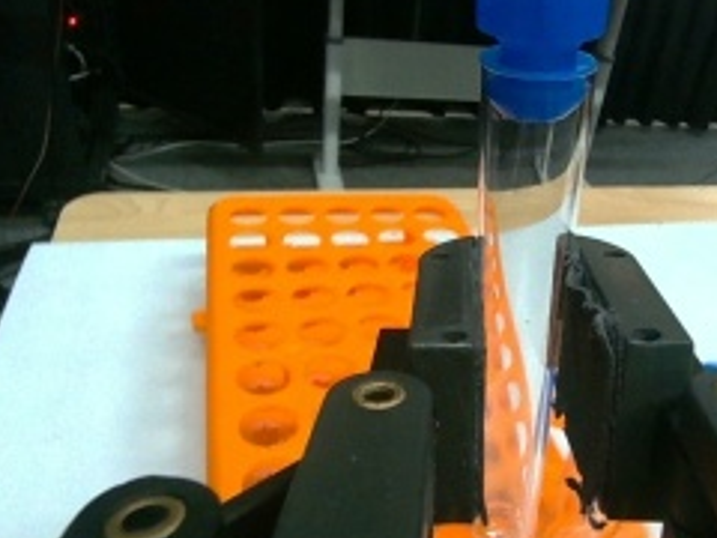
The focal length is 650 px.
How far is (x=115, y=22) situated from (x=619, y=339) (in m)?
2.013

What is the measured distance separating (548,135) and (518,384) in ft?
0.114

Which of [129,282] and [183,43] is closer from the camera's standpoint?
[129,282]

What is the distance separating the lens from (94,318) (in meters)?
0.330

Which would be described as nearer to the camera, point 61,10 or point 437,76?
point 61,10

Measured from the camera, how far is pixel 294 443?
0.208 m

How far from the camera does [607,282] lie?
0.277 ft

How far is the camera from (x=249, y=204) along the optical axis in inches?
13.09

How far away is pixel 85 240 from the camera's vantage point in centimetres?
42.3

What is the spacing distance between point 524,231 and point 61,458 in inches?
9.38

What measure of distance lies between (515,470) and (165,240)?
0.330m

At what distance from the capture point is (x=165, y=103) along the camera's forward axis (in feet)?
6.168

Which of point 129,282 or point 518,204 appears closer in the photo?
point 518,204

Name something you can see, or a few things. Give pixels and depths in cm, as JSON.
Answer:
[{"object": "orange rack", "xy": [306, 303], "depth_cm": 27.0}]

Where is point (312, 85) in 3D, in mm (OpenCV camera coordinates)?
(-142, -596, 2157)

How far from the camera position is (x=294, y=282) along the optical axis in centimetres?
28.1

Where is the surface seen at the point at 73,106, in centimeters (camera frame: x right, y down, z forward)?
(-58.4, -33.9, 145.7)

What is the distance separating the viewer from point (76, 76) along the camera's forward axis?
163.0 centimetres
